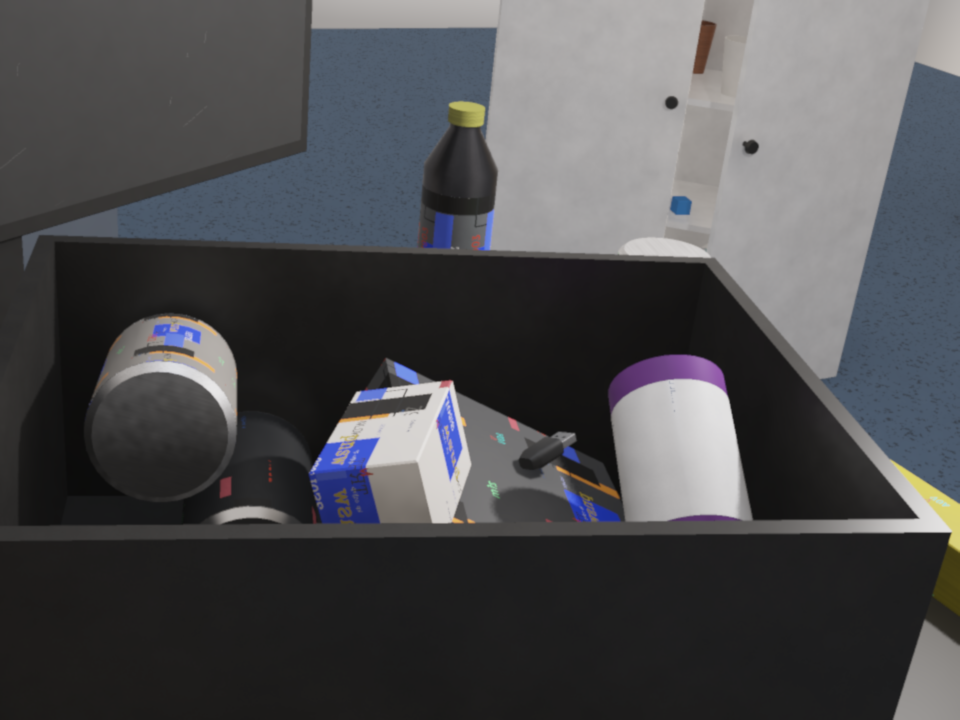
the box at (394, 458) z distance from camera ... 52.1 cm
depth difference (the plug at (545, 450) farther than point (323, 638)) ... 18.4 cm
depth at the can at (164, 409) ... 62.2 cm
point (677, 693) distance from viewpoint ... 53.3 cm
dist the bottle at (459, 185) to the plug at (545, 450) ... 41.9 cm
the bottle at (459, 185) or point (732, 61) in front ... The bottle at (459, 185)
